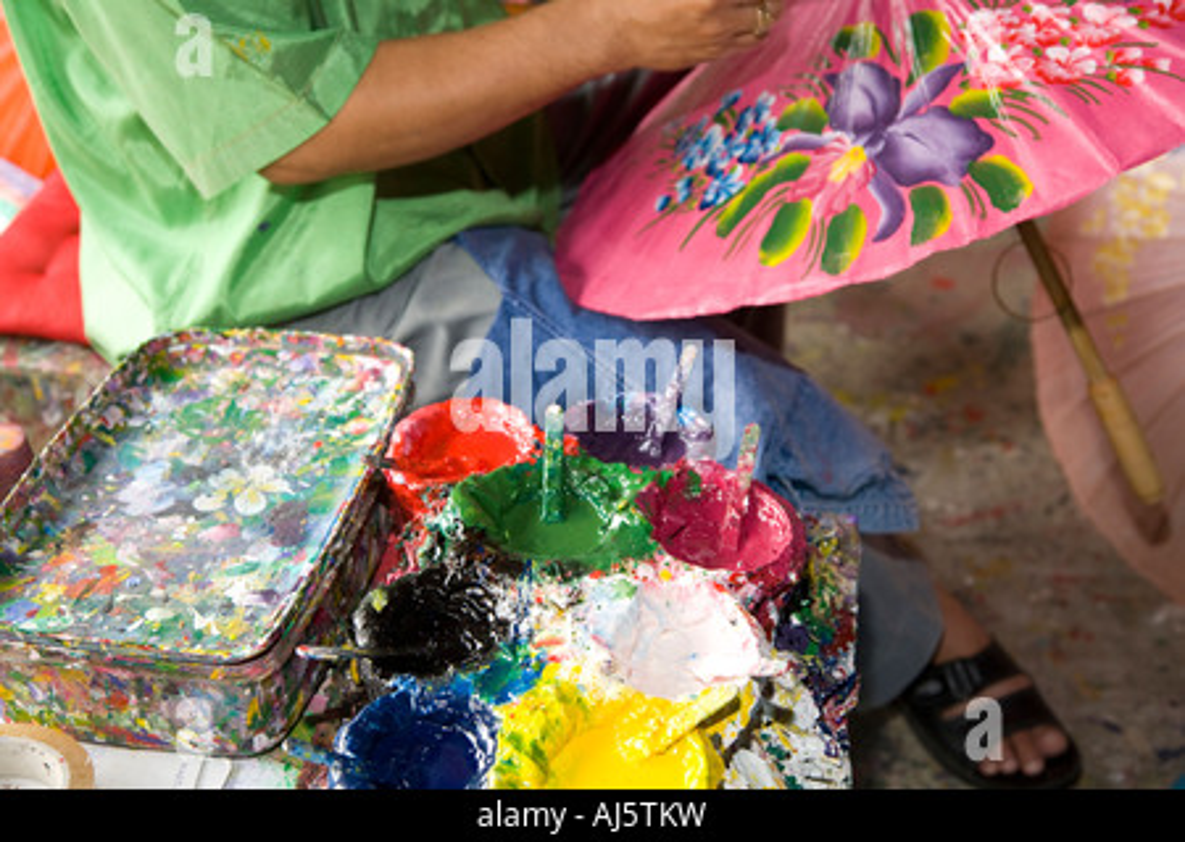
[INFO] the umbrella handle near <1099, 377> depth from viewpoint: 4.2 ft
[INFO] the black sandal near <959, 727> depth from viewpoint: 4.6 ft
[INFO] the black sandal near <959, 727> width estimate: 0.3 ft
